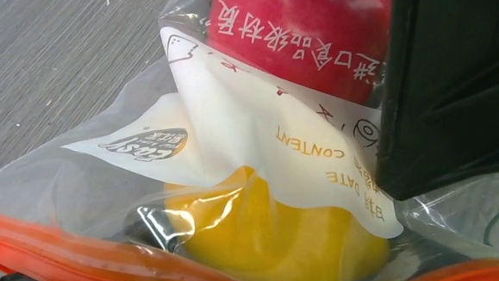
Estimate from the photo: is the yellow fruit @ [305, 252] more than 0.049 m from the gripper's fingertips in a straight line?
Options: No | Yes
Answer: Yes
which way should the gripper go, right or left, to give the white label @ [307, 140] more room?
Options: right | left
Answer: left
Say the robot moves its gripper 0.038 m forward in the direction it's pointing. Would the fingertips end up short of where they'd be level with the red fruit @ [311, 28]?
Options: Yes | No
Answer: No
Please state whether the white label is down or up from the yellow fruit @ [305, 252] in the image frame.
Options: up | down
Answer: up
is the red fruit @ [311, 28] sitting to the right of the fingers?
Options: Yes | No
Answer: Yes
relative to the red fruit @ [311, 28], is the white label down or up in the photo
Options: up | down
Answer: down
